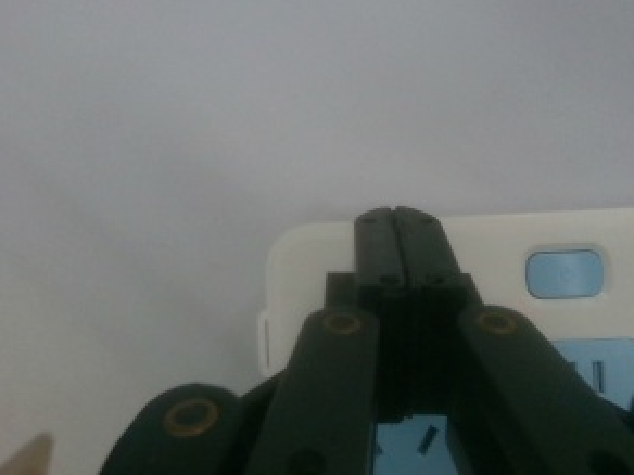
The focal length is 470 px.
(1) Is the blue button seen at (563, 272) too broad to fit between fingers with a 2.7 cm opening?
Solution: no
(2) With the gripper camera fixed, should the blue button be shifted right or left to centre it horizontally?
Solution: left
